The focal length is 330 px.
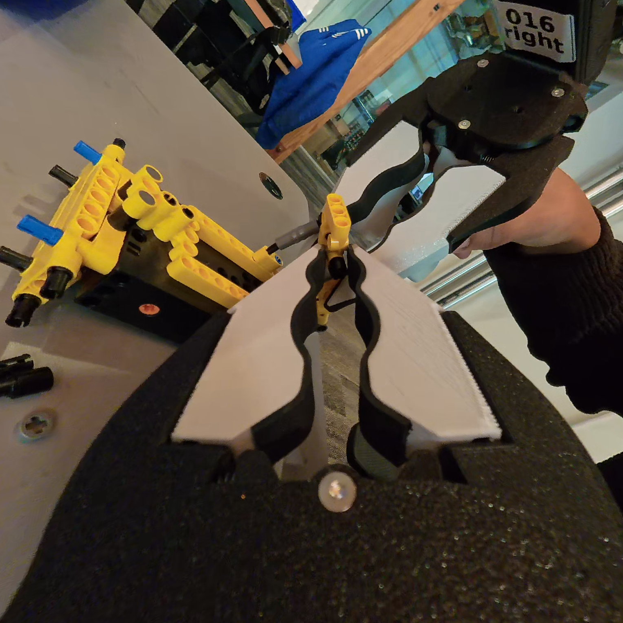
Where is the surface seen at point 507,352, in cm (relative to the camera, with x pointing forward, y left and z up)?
(233.1, -144.4, -29.5)

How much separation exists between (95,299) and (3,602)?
8.0 centimetres

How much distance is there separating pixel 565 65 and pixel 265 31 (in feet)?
4.359

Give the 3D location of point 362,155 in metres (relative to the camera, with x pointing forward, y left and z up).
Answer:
(0.171, -0.028, 0.086)

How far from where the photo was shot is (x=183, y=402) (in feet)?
0.244

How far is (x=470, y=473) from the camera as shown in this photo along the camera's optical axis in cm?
5.9

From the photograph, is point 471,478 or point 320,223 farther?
point 320,223

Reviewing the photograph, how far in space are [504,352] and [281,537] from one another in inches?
107.26

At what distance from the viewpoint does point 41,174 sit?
145 millimetres

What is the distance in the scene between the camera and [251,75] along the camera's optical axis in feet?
5.001

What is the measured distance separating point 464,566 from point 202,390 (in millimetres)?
56

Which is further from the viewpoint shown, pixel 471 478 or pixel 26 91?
pixel 26 91

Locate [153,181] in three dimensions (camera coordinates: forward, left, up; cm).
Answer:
(12.5, 5.9, 5.0)

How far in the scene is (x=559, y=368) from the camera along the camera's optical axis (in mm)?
292

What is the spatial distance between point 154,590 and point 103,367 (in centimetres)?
9.8

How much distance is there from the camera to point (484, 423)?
66 mm

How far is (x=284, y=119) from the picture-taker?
61.59 inches

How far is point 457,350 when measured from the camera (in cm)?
8.1

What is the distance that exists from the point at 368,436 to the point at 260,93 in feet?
6.263

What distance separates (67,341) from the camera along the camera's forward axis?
0.123m
